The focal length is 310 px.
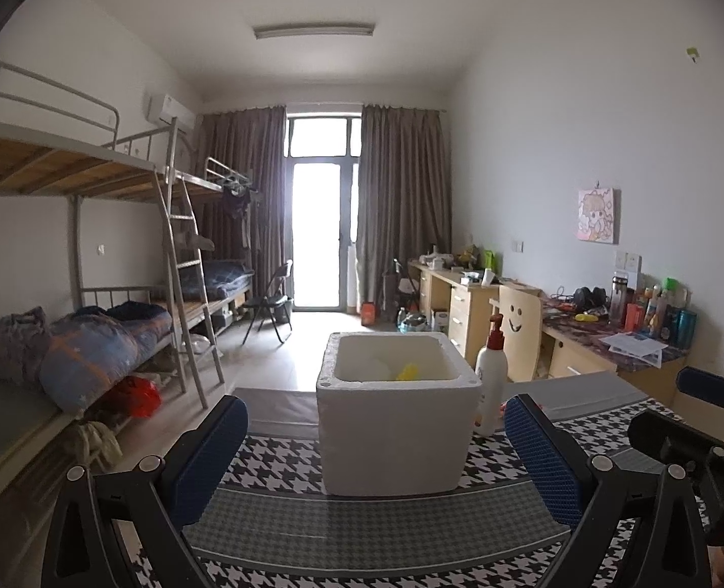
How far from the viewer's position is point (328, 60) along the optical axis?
284.2 cm

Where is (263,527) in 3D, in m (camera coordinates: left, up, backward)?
(0.114, -0.258, -0.264)

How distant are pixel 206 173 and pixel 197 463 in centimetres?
267.3

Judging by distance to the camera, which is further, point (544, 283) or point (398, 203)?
point (398, 203)

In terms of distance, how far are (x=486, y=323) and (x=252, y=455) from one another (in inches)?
71.01

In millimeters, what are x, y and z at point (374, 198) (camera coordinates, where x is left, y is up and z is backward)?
(-153, 1171, -3718)

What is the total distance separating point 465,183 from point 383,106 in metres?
1.51

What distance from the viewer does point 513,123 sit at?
2088mm

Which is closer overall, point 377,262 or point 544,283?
point 544,283

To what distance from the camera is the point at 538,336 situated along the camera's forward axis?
1.08 meters

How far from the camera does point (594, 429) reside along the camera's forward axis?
0.40 m

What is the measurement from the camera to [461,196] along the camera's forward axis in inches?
133.98

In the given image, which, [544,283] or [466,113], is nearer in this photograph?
[544,283]

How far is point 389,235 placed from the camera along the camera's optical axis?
3.81 meters

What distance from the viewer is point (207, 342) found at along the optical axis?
2.25m

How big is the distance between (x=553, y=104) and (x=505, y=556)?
2.34 meters

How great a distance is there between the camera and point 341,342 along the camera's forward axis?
434 mm

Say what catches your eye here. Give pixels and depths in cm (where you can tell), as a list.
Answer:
- white foam box [393, 435]: 30.3 cm
- houndstooth tablecloth [373, 576]
